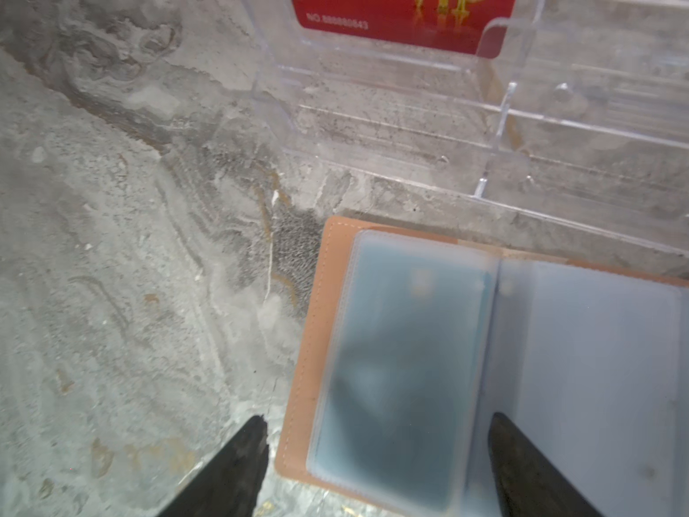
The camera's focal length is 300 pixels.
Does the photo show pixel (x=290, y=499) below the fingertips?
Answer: yes
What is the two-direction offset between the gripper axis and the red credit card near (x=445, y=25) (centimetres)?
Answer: right: 2.4 centimetres, up: 11.2 centimetres
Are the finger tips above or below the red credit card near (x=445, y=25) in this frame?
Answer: below
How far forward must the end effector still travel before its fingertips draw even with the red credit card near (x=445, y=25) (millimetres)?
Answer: 74 millimetres
